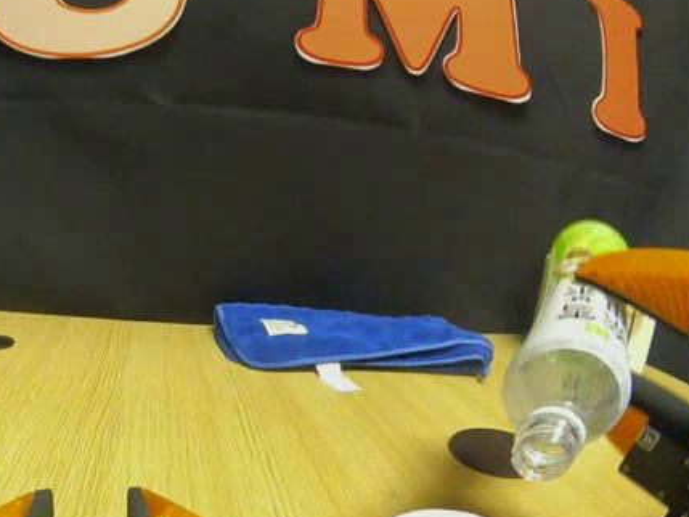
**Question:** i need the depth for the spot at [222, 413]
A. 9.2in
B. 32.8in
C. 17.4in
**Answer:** C

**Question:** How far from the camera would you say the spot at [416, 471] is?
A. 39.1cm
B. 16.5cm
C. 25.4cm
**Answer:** A

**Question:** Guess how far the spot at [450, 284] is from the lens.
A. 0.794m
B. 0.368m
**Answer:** A

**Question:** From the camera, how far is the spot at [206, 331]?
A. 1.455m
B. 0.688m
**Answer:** B

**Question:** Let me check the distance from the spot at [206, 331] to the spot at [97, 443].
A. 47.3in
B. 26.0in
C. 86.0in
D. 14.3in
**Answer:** D

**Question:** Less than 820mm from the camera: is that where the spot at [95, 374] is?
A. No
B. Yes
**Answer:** B

